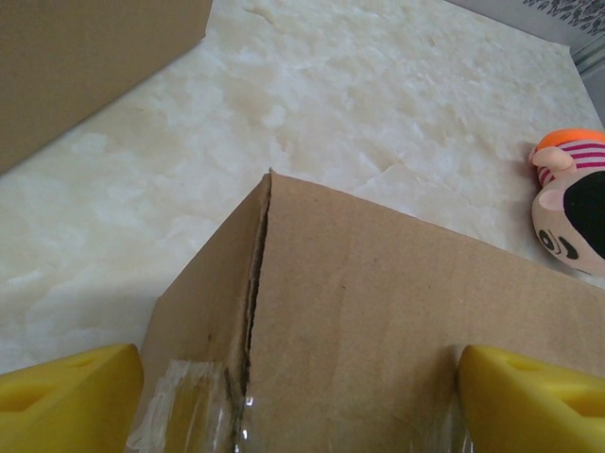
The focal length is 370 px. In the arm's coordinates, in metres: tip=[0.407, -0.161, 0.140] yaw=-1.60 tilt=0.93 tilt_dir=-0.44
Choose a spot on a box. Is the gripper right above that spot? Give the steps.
Box: pixel (337, 304)
Spot straight below the gripper: (299, 365)
Error right in the picture ≈ 0.002 m
Error up in the picture ≈ 0.013 m
Picture right, in the arm's axes = (cos(yaw), sin(yaw)) = (cos(-1.60), sin(-1.60)) = (-0.029, -1.000)
Picture up, in the arm's axes = (-sin(yaw), cos(yaw)) = (1.000, -0.029)
Move = error right × picture right + error up × picture up = 0.002 × (-0.029, -1.000) + 0.013 × (1.000, -0.029) = (0.013, -0.002) m
Target = tip + move = (0.407, -0.161) + (0.013, -0.002) = (0.420, -0.163) m
Length of the move = √(0.013² + (-0.002)²) = 0.013 m
Lined up (within 0.02 m)? 0.013 < 0.02, so yes
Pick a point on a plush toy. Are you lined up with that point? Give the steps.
Plush toy: pixel (568, 209)
Spot straight below the gripper: (299, 365)
Error right in the picture ≈ 0.327 m
Error up in the picture ≈ 0.143 m
Picture right, in the arm's axes = (cos(yaw), sin(yaw)) = (cos(-1.60), sin(-1.60)) = (-0.029, -1.000)
Picture up, in the arm's axes = (-sin(yaw), cos(yaw)) = (1.000, -0.029)
Move = error right × picture right + error up × picture up = 0.327 × (-0.029, -1.000) + 0.143 × (1.000, -0.029) = (0.134, -0.331) m
Target = tip + move = (0.407, -0.161) + (0.134, -0.331) = (0.541, -0.492) m
Length of the move = √(0.134² + (-0.331)²) = 0.357 m
Lined up (within 0.02 m)? 0.357 ≥ 0.02, so no
